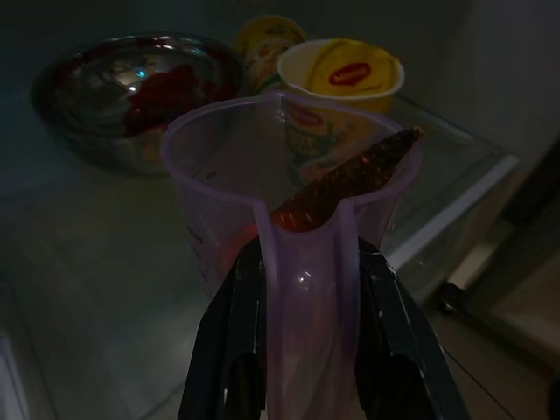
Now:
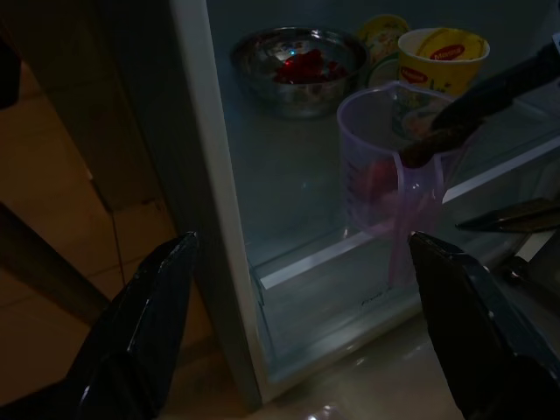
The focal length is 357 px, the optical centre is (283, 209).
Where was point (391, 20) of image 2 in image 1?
[277, 25]
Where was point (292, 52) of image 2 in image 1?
[141, 72]
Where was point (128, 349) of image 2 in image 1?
on the gripper
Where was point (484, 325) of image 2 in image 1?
on the gripper
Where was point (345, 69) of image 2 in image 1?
[219, 95]
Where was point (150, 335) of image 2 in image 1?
on the gripper
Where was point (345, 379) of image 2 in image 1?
out of view
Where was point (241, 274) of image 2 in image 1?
out of view
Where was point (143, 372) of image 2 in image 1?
on the gripper
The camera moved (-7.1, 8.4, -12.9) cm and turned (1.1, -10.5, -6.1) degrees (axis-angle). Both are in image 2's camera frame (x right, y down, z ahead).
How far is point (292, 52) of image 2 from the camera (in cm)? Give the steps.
Match in image 1: (141, 72)
Lens distortion: small
With the camera's turn undone = (141, 72) rotated by (-1.1, 10.5, 6.1) degrees = (227, 76)
Parallax in x = 227 - 292 = -65 px
Pixels from centre = 227 - 283 = -56 px
Depth = (focal length · move right - pixels from centre · move ahead) / parallax = (357 · (-7.1) - (-56) · (-12.9)) / (-65) = (-2534.7 - 722.4) / (-65) = -3257.1 / (-65) = 50.1 cm
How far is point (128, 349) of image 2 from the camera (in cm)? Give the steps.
Match in image 1: it moves with the camera, so can't triangulate
Depth ≈ 6.5 cm
